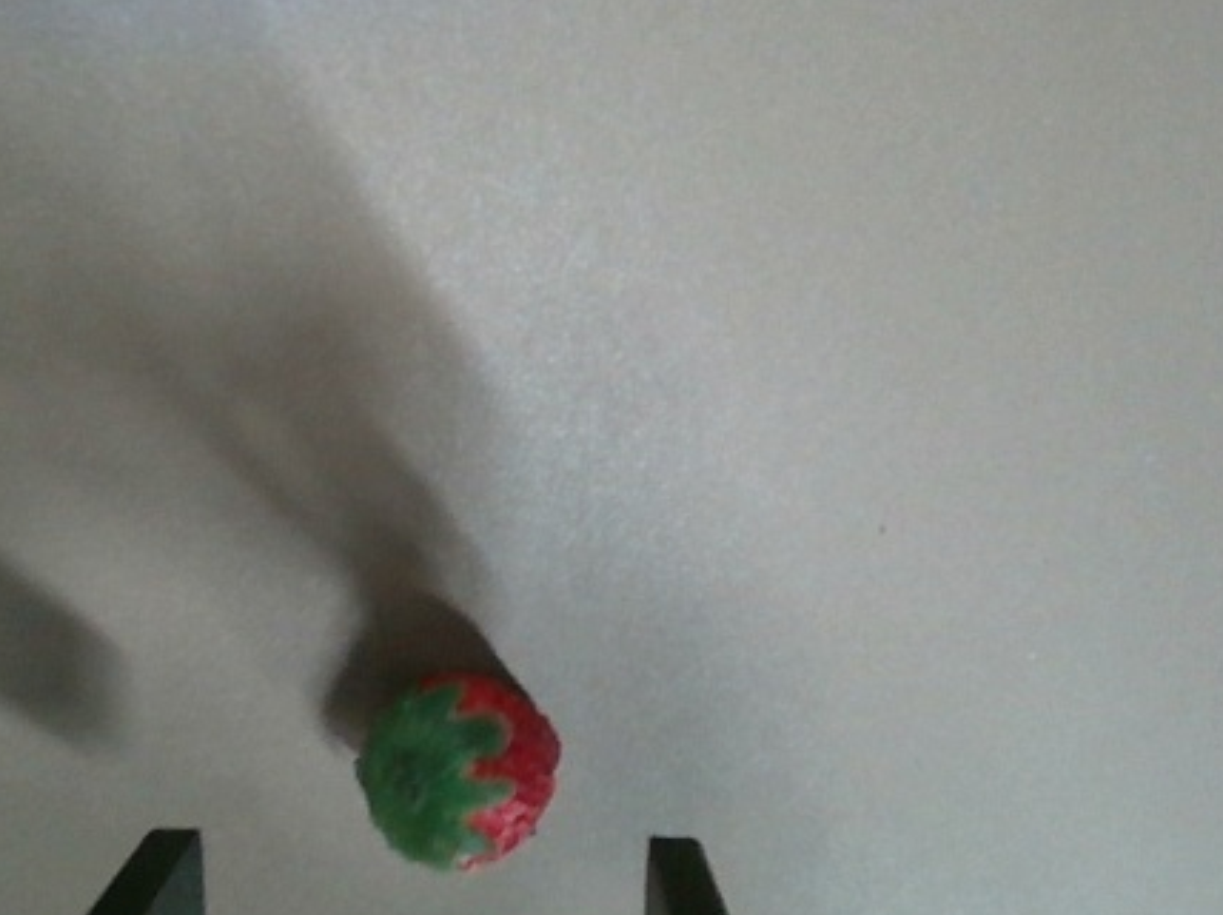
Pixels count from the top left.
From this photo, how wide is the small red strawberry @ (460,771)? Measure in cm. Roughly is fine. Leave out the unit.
3
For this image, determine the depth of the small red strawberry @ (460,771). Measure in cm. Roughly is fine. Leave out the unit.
17
